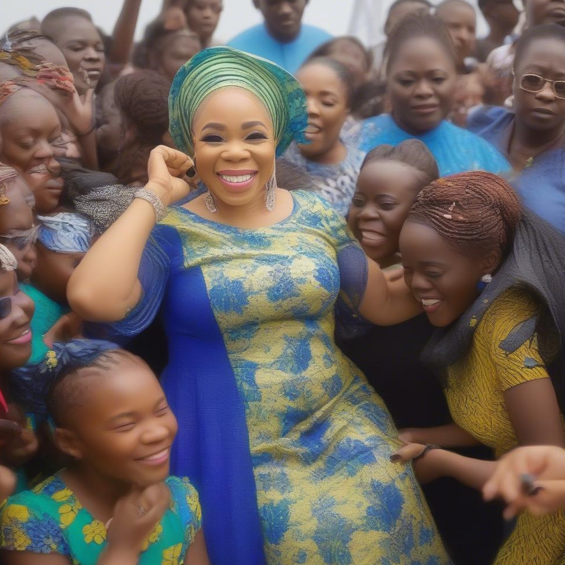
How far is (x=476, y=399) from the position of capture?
2.18 metres

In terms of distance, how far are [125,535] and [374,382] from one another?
3.59ft

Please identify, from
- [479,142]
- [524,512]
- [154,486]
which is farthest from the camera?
[479,142]

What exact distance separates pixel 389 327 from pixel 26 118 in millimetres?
1288

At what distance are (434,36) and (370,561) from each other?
2207mm

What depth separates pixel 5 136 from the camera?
8.04 feet

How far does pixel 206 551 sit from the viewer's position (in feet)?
6.86

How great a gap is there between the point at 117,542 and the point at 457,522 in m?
1.35

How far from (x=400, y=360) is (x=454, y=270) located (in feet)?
1.61

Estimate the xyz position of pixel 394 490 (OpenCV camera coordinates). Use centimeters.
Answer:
(30, 56, 219)

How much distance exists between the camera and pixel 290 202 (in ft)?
8.01

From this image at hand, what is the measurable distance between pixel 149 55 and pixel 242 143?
2.60 metres

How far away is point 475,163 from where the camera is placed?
317 cm

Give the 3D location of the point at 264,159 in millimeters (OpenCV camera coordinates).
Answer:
(-49, -346, 2288)

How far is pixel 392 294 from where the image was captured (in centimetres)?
245

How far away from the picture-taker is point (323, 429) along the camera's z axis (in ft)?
7.50

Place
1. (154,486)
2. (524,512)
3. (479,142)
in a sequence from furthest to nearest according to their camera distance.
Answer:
(479,142) → (524,512) → (154,486)

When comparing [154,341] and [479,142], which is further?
[479,142]

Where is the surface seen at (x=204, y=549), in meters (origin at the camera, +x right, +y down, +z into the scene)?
(-0.19, 0.67, 2.04)

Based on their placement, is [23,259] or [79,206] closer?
[23,259]

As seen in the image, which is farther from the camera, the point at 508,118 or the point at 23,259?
the point at 508,118

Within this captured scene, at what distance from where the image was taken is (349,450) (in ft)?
7.36

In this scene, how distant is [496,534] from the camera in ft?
8.87
